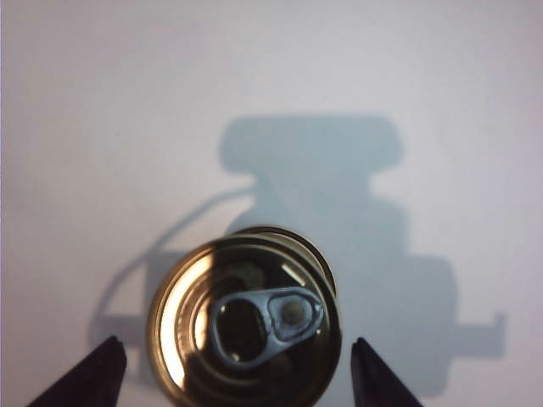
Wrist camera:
Estimate the distance from the fingertips to the gold pull-tab lid near (247,326). In metres, please.
=> 0.012 m
